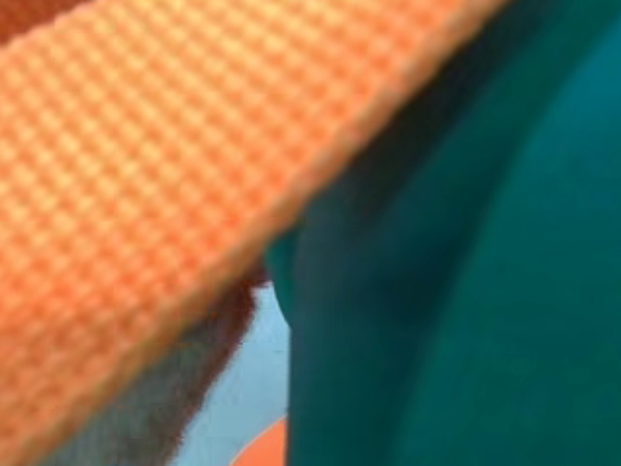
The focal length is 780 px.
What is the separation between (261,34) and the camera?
0.042 m

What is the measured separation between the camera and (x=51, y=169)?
0.135 feet

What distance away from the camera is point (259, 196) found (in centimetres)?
3.9

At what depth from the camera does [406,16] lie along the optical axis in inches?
1.60

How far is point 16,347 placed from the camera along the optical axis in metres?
0.038

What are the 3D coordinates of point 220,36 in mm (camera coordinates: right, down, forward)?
(-5, -10, 43)

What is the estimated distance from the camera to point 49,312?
0.126 ft

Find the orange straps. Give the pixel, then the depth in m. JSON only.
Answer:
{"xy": [93, 177], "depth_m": 0.041}

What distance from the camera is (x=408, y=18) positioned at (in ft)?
0.133

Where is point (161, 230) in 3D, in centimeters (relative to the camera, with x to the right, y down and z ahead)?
(-0.7, 0.0, 3.9)

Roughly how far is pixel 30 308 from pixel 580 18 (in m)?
0.032

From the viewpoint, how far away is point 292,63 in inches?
1.62

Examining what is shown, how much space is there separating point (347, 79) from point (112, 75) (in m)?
0.013
